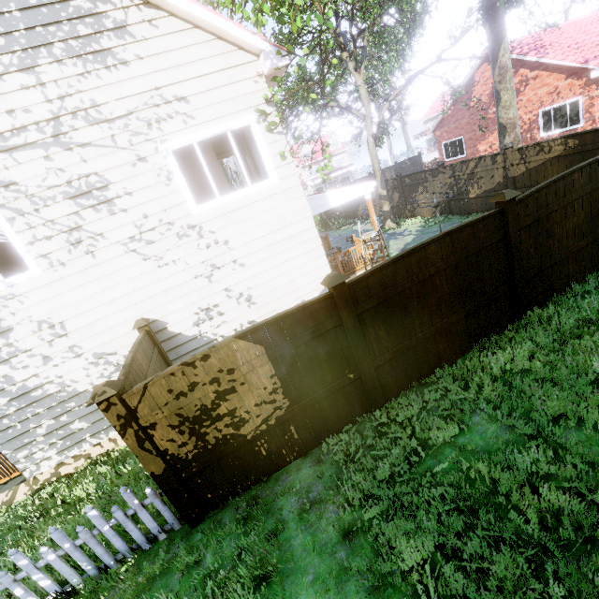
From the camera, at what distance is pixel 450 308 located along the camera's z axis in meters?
5.22

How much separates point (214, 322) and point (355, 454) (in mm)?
4137

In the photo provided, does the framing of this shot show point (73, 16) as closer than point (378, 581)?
No

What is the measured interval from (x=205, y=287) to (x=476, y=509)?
19.4ft

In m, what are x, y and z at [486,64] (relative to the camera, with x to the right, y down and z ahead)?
(11.16, -14.07, 17.91)

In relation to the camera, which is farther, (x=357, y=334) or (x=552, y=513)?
(x=357, y=334)

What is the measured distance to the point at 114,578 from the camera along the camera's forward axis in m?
4.07

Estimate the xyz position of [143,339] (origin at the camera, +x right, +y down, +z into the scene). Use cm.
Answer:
(-302, 77, 581)

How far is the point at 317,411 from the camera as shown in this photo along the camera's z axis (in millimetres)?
4754

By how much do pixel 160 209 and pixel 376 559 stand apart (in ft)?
21.4

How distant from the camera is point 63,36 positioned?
16.5ft

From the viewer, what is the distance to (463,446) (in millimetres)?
3959

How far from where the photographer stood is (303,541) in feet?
12.0

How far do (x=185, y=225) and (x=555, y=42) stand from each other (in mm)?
22788

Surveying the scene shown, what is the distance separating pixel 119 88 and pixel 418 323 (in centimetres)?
678

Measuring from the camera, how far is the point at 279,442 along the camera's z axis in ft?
15.2

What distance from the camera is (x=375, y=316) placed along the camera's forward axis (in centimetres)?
473

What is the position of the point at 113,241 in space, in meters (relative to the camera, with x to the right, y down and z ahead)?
(-3.68, -1.16, 5.93)

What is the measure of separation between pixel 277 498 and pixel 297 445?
75 cm

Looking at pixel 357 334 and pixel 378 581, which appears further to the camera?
pixel 357 334

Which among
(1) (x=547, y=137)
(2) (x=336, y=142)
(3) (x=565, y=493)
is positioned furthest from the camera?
(2) (x=336, y=142)

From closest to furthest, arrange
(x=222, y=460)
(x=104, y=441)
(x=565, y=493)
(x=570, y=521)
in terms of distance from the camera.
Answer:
(x=570, y=521) → (x=565, y=493) → (x=222, y=460) → (x=104, y=441)

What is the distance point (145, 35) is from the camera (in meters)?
5.39
